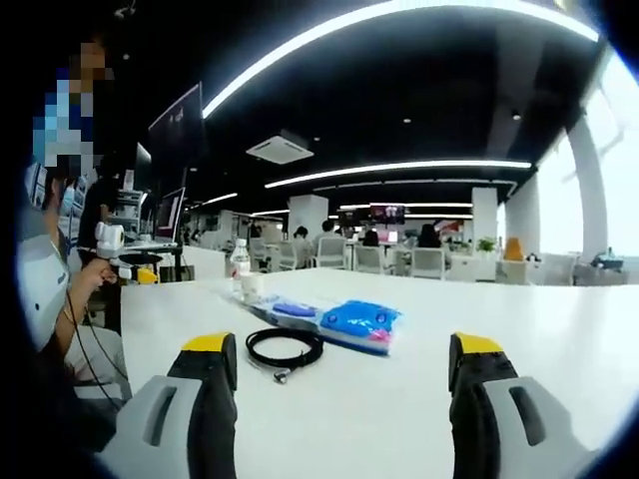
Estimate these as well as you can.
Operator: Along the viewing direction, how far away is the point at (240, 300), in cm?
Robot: 56.7 centimetres
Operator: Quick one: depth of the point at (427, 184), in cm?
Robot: 469.7 centimetres
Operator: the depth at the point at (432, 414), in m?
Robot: 0.162 metres
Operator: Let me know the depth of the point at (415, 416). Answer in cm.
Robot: 16.4 centimetres
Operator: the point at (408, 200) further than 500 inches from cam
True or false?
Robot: False
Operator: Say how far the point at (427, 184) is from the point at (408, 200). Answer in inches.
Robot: 28.4 inches
